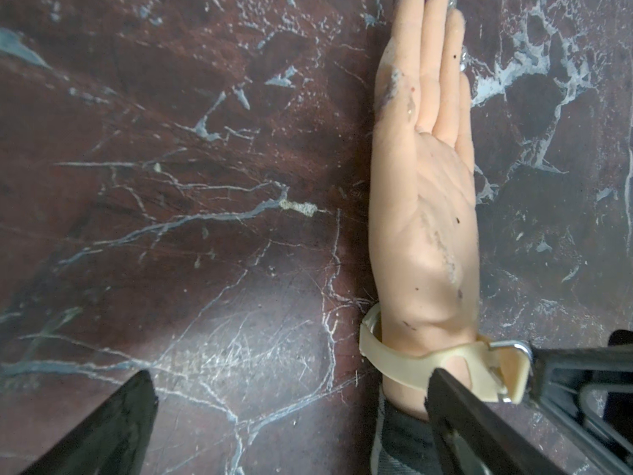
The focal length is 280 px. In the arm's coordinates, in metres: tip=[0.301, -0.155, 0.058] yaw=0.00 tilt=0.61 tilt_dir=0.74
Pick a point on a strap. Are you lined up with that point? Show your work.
Strap: at (498, 361)
Going straight down, the gripper lands at: (247, 329)
Error right in the picture: about 0.096 m
Error up in the picture: about -0.011 m
Picture right, in the arm's axes = (cos(yaw), sin(yaw)) = (cos(0.00), sin(0.00)) = (1.000, 0.000)
Picture up, in the arm's axes = (-sin(yaw), cos(yaw)) = (0.000, 1.000)
Move = error right * picture right + error up * picture up = 0.096 * (1.000, 0.000) + (-0.011) * (0.000, 1.000) = (0.096, -0.011) m
Target = tip + move = (0.301, -0.155) + (0.096, -0.011) = (0.397, -0.166) m
Length of the move = sqrt(0.096^2 + (-0.011)^2) = 0.097 m
Lined up (within 0.02 m)? 0.097 >= 0.02, so no
